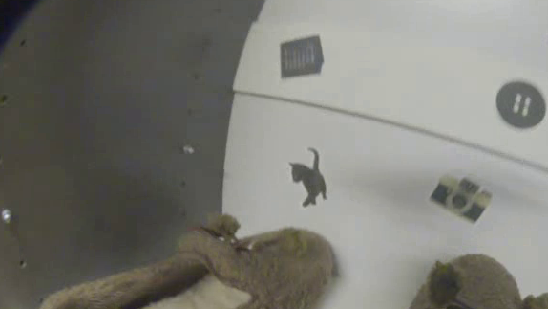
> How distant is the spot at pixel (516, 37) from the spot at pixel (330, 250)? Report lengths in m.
0.240 meters.
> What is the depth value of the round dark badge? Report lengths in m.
0.164 meters.
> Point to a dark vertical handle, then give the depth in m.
I can't see the dark vertical handle here.
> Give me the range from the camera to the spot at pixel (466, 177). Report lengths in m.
0.188 meters.
